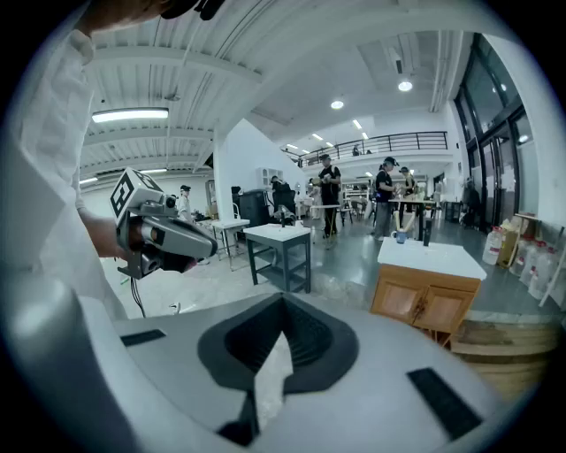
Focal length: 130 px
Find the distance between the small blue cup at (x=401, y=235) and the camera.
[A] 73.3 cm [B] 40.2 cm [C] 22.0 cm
A
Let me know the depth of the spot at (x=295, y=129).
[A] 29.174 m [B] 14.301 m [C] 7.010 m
C
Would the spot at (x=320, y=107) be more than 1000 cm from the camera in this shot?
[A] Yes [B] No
B
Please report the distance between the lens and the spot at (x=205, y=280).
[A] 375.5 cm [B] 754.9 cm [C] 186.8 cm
C
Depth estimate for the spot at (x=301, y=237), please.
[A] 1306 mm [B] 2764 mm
A
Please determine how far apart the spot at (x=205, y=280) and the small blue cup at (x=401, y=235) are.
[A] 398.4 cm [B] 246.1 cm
B
